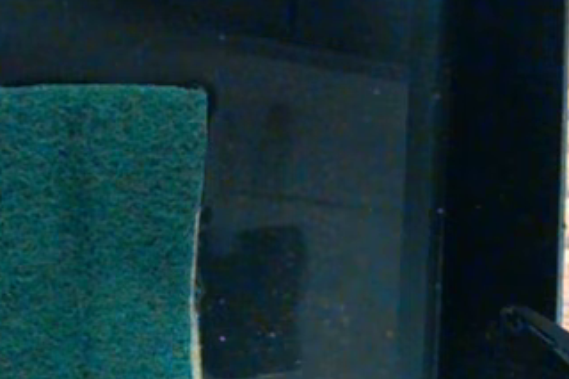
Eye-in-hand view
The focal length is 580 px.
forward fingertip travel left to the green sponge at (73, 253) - 28 millimeters
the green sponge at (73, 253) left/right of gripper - Left
